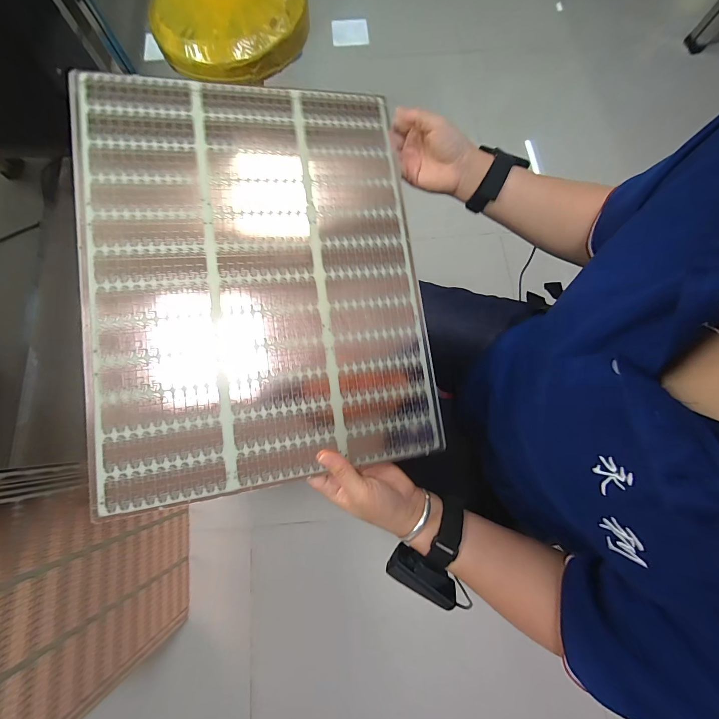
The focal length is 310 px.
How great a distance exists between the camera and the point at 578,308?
28.7 cm

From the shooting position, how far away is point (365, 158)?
37.9 centimetres

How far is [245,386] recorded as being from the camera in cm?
31.5

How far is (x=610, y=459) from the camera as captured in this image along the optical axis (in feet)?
0.711

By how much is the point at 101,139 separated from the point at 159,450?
0.318 meters

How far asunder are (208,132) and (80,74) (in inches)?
5.08

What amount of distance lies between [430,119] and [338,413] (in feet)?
1.171

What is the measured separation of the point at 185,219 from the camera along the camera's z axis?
31.9cm

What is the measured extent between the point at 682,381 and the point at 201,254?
405mm

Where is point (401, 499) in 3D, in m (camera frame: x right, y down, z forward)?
(0.043, 0.142, 0.319)

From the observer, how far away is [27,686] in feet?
1.392

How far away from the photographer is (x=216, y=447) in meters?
0.301

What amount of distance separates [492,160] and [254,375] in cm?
38.4

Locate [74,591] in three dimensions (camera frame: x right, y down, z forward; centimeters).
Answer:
(-46.9, 38.1, 50.9)

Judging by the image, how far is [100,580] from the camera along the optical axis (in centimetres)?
55.5

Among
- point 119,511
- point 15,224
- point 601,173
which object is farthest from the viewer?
point 601,173

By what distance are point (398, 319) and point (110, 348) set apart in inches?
11.43

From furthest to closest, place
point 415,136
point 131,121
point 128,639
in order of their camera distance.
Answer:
point 128,639, point 415,136, point 131,121

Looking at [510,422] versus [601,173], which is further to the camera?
[601,173]

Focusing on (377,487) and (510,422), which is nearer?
(377,487)

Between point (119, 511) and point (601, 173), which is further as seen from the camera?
point (601, 173)

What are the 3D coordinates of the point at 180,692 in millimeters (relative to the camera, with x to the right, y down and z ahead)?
(-664, 1233, 1160)

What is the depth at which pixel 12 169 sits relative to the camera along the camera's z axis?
0.981m
